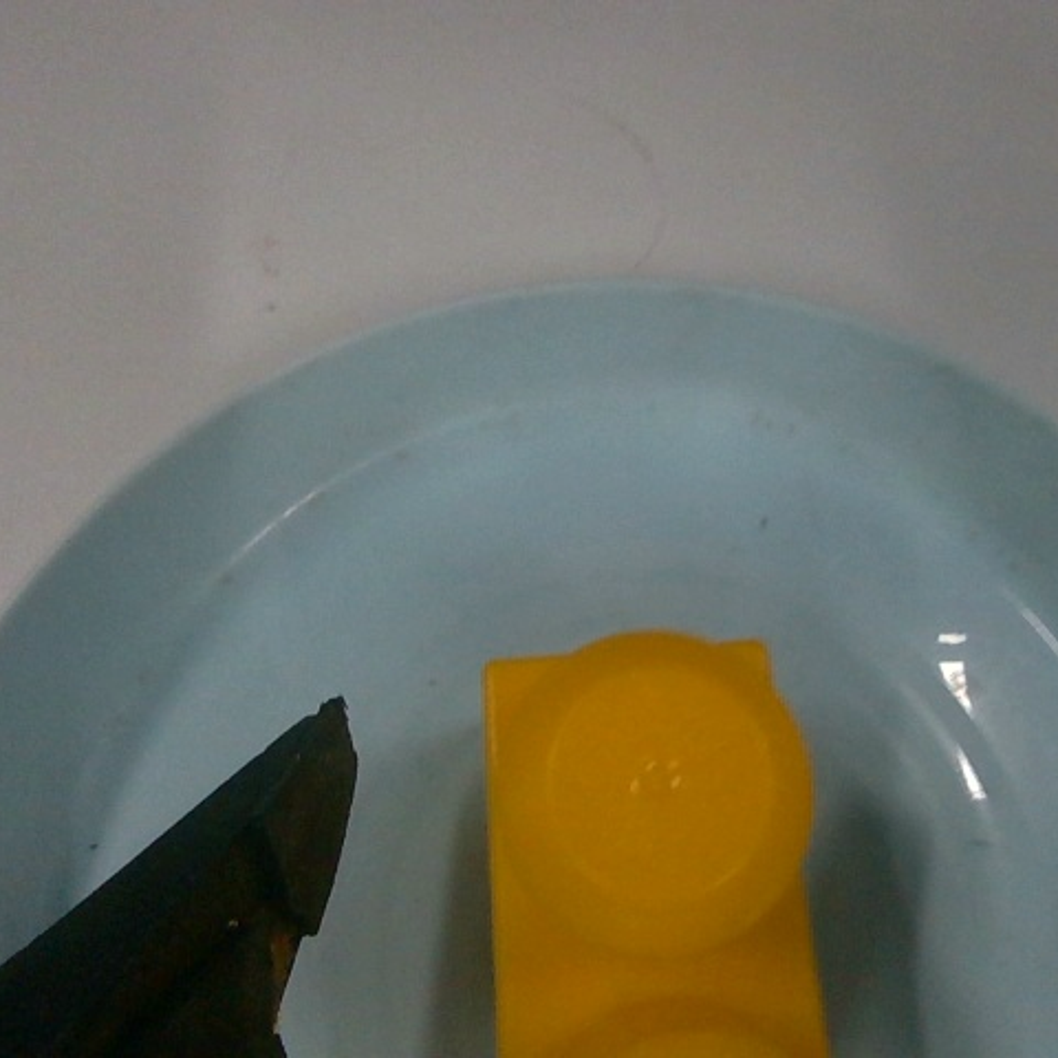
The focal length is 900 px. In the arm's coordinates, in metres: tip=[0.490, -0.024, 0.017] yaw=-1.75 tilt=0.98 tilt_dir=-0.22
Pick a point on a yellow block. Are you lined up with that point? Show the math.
Yellow block: at (651, 849)
Where the gripper would land, going straight down: (714, 755)
Gap right in the image ≈ -0.009 m
Gap up in the image ≈ -0.013 m
Image right, in the arm's axes = (cos(yaw), sin(yaw)) = (cos(-1.75), sin(-1.75)) = (-0.178, -0.984)
Image up, in the arm's axes = (-sin(yaw), cos(yaw)) = (0.984, -0.178)
Move = gap right · image right + gap up · image up = -0.009 · (-0.178, -0.984) + (-0.013) · (0.984, -0.178) = (-0.011, 0.011) m
Target = tip + move = (0.490, -0.024) + (-0.011, 0.011) = (0.479, -0.013) m
Length of the move = √((-0.011)² + 0.011²) = 0.016 m
Lined up (within 0.02 m)? 0.016 < 0.02, so yes
